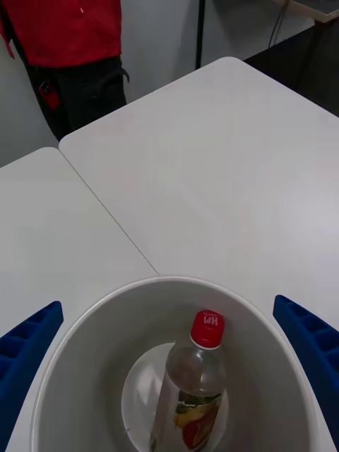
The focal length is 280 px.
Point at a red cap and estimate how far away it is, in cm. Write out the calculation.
Position in the image: (206, 328)
Endpoints: (203, 346), (212, 311)
Size in pixels = √((212 − 203)² + (346 − 311)²) = 36 px
True size ≈ 3.5 cm
Depth = focal length × true size ÷ size in pixels = 280 × 3.5 ÷ 36 = 27.2 cm
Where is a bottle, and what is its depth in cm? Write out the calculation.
Position in the image: (193, 385)
Endpoints: (164, 377), (223, 390)
Size in pixels = √((223 − 164)² + (390 − 377)²) = 60 px
True size ≈ 5.9 cm
Depth = focal length × true size ÷ size in pixels = 280 × 5.9 ÷ 60 = 27.5 cm
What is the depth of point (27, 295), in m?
0.486
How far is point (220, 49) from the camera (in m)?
2.011
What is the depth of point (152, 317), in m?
0.316
